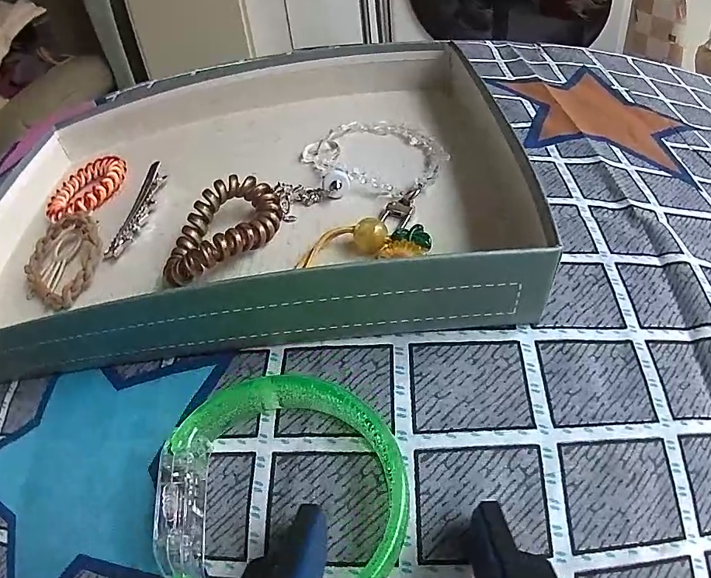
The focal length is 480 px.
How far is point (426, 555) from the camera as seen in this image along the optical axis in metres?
0.111

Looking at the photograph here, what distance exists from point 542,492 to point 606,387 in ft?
0.145

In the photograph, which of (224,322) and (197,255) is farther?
(197,255)

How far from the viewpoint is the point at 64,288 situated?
0.194 metres

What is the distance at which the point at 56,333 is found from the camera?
5.91 inches

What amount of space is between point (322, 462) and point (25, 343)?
0.126 m

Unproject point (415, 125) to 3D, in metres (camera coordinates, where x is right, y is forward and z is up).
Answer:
(0.032, 0.262, 0.095)

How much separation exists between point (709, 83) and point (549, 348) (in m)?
0.394

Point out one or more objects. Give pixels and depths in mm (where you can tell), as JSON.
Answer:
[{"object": "grey-green tray", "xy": [223, 327], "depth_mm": 155}, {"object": "green plastic bangle", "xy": [284, 489]}, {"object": "orange star", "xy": [594, 116], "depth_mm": 271}]

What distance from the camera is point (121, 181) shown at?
259 millimetres

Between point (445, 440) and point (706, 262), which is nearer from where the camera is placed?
point (445, 440)

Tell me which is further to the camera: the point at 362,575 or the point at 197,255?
the point at 197,255

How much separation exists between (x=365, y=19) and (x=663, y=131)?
33.53 inches

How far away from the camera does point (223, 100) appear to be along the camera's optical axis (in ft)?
0.988

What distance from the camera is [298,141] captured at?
0.855ft

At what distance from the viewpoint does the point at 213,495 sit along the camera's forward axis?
0.131 m

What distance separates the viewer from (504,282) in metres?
0.143

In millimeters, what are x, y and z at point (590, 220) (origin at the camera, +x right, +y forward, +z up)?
(104, 197, 35)
